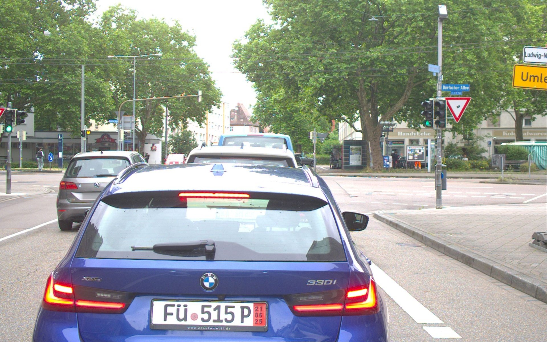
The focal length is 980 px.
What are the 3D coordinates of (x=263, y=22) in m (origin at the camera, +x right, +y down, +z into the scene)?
(-0.66, -11.38, 76.89)

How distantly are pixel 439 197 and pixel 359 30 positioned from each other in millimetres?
36971

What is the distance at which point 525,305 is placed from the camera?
33.8 feet

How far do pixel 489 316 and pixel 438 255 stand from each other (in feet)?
19.9

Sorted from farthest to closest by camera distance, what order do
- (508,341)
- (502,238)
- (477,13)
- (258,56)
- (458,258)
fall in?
(258,56) → (477,13) → (502,238) → (458,258) → (508,341)

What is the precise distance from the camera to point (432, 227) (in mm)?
19439

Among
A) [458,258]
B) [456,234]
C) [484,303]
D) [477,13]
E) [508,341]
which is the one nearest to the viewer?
[508,341]

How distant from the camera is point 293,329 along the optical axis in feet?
14.3

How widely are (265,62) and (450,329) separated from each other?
63.7 metres

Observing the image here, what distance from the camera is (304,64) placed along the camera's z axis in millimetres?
69504

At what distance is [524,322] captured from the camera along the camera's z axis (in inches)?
362

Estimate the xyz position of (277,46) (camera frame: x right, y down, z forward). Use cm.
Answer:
(42, -886, 7217)

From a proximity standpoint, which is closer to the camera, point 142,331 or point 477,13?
point 142,331

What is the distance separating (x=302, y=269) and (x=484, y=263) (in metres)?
9.64

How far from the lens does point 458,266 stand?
1403 centimetres

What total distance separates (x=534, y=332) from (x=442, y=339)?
926 millimetres

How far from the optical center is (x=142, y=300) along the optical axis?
4.35 meters

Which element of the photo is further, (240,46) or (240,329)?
(240,46)

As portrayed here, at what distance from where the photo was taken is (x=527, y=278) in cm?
1155

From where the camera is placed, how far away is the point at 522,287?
11476mm

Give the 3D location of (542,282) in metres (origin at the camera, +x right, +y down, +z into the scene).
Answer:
(3.11, 1.31, 11.22)

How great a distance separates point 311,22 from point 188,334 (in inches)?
2632

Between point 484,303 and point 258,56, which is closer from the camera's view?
point 484,303
